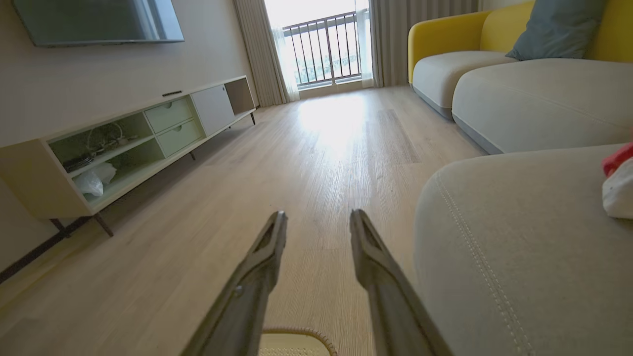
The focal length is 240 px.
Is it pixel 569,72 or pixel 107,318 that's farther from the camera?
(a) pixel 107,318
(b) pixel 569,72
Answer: (b)
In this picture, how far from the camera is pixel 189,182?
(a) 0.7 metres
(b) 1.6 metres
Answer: (b)
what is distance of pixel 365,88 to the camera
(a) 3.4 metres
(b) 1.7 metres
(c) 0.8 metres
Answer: (a)
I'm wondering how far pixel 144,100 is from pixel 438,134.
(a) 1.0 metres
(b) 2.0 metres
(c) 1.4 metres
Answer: (b)
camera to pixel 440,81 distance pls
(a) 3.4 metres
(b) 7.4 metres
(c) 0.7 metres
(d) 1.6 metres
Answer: (d)
